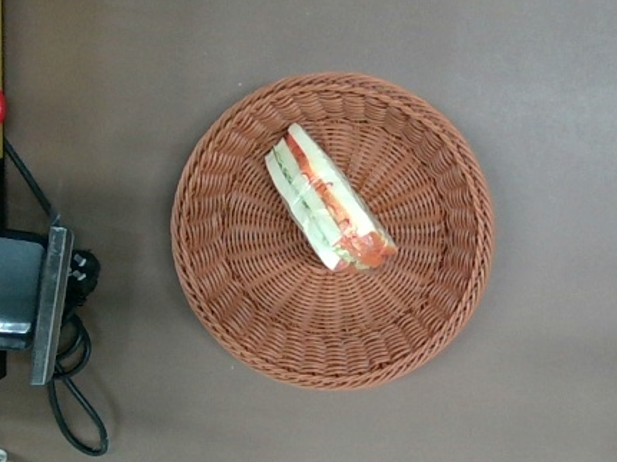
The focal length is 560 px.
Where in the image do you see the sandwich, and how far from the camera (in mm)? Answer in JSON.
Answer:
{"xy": [327, 196], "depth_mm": 451}

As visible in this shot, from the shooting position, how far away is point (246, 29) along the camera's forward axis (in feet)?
1.75

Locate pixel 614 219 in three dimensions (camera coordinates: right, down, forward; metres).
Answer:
(0.307, -0.012, 0.533)

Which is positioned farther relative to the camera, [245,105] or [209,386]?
[209,386]

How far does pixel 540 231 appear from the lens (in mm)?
541

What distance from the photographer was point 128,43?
1.794 feet

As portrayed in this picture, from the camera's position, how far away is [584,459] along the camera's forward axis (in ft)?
1.90

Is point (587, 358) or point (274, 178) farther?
point (587, 358)

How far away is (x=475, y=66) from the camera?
0.52 metres

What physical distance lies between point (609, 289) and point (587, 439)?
172 mm

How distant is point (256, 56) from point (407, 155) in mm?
169

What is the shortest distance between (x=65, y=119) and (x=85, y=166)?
0.05 meters

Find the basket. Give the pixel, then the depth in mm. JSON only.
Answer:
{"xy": [252, 298], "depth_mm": 562}

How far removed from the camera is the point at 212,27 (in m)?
0.54

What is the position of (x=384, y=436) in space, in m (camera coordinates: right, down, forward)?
(0.083, 0.226, 0.593)

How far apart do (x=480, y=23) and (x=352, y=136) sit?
0.16m

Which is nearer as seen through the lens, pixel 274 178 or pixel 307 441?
pixel 274 178

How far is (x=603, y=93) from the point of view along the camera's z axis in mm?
514

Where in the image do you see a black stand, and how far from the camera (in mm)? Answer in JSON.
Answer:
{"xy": [2, 298], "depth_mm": 522}

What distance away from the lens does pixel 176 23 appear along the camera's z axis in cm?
53.9
